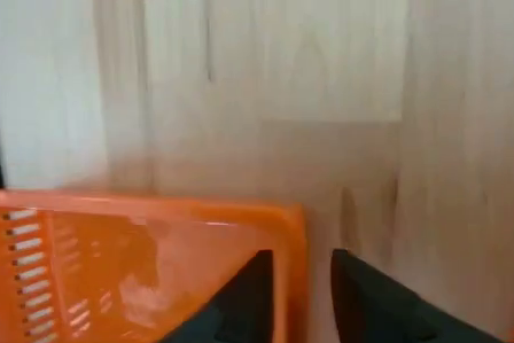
[request] How far does the hand have to reach forward to get level with the orange rectangular plastic basket located at (51, 270)? Tell me briefly.
[reply] The orange rectangular plastic basket located at (51, 270): 0.061 metres.
[request] Need to align with the orange rectangular plastic basket located at (51, 270): what's my horizontal and vertical correction? Tell me briefly.
[reply] Roughly 0.118 metres left and 0.036 metres down.
